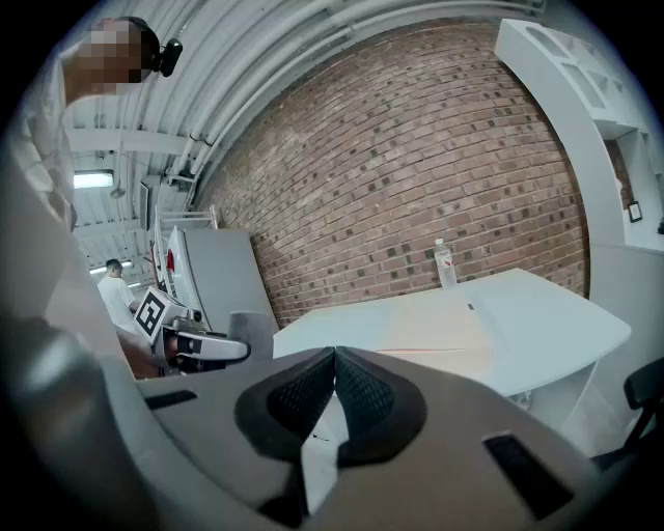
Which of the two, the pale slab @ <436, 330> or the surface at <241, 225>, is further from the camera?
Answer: The surface at <241, 225>.
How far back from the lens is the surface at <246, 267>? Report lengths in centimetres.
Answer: 110.8cm.
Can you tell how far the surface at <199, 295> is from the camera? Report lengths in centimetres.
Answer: 76.7cm.
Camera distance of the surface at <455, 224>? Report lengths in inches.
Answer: 24.0in.
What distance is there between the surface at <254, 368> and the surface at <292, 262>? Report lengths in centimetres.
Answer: 106.8cm.
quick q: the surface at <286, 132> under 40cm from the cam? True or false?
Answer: False.
